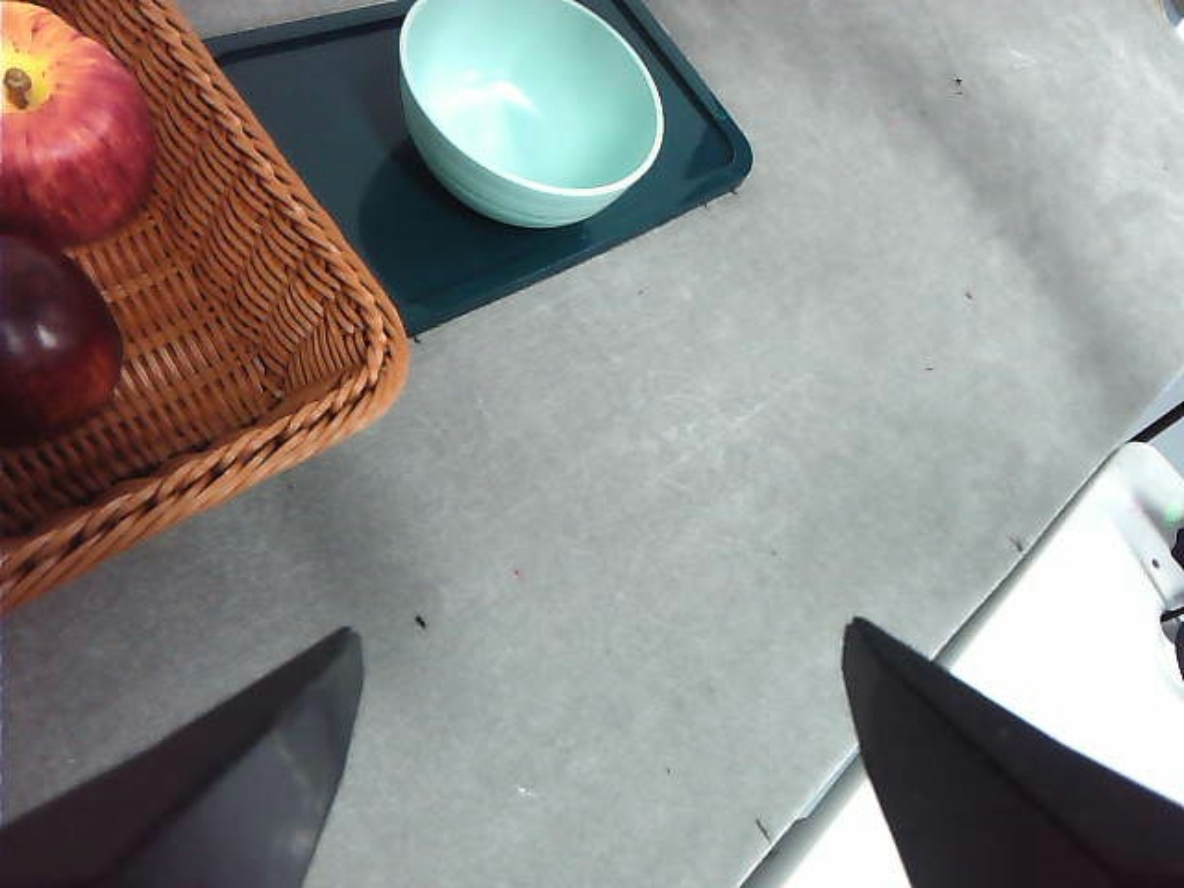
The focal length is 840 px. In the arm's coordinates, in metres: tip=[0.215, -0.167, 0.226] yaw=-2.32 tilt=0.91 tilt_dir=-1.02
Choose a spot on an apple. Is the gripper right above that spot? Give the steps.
Apple: at (73, 124)
Where the gripper would land: (419, 804)
Gap right in the image ~ -0.139 m
Gap up in the image ~ 0.183 m
Image right, in the arm's axes = (cos(yaw), sin(yaw)) = (cos(-2.32), sin(-2.32)) = (-0.681, -0.732)
Image up, in the arm's axes = (-sin(yaw), cos(yaw)) = (0.732, -0.681)
Move = gap right * image right + gap up * image up = -0.139 * (-0.681, -0.732) + 0.183 * (0.732, -0.681) = (0.229, -0.023) m
Goal = tip + move = (0.215, -0.167) + (0.229, -0.023) = (0.444, -0.190) m
Length of the move = sqrt(0.229**2 + (-0.023)**2) = 0.230 m
Lined up (within 0.02 m)? 0.230 >= 0.02, so no
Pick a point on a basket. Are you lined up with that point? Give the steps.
Basket: at (258, 352)
Where the gripper would land: (419, 804)
Gap right in the image ~ -0.081 m
Gap up in the image ~ 0.155 m
Image right, in the arm's axes = (cos(yaw), sin(yaw)) = (cos(-2.32), sin(-2.32)) = (-0.681, -0.732)
Image up, in the arm's axes = (-sin(yaw), cos(yaw)) = (0.732, -0.681)
Move = gap right * image right + gap up * image up = -0.081 * (-0.681, -0.732) + 0.155 * (0.732, -0.681) = (0.169, -0.046) m
Goal = tip + move = (0.215, -0.167) + (0.169, -0.046) = (0.384, -0.213) m
Length of the move = sqrt(0.169**2 + (-0.046)**2) = 0.175 m
Lined up (within 0.02 m)? 0.175 >= 0.02, so no
